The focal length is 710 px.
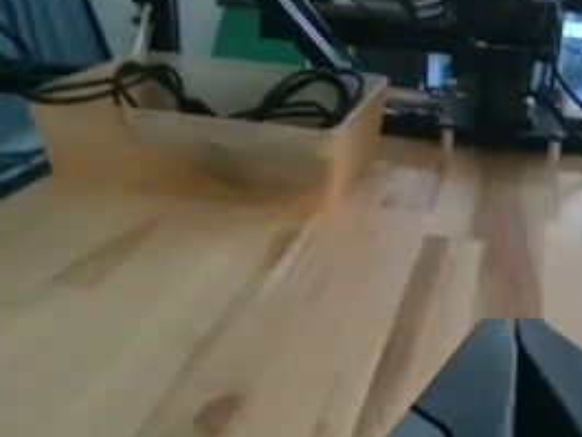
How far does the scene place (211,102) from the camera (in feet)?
2.388

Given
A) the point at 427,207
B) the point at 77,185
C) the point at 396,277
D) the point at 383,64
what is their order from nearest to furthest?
the point at 396,277
the point at 427,207
the point at 77,185
the point at 383,64

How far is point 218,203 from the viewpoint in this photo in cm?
58.3

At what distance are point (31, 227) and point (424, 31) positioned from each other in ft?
2.345

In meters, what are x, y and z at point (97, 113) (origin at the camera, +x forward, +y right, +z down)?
(0.585, -0.141, -0.080)

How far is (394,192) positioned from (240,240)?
147 millimetres

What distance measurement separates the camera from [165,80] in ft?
2.203

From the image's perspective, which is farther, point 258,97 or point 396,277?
point 258,97

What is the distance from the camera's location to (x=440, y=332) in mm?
405

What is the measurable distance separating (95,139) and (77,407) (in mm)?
283

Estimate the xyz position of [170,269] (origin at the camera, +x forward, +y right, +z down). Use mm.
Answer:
(485, -74, 33)

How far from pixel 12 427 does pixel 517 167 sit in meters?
0.465

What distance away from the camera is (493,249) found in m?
0.497

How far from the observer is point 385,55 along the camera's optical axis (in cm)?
110.3

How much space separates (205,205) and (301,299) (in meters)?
0.163

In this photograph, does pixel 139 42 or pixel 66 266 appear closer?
pixel 66 266

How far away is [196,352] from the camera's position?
400 millimetres

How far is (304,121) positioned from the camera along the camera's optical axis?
693mm

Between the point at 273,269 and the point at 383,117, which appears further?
the point at 383,117

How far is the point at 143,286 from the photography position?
465 mm

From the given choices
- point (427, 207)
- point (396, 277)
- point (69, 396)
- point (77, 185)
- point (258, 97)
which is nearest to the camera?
point (69, 396)

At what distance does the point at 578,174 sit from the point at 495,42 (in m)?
0.152

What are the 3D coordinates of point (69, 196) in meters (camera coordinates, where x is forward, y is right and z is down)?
(0.596, -0.165, -0.017)
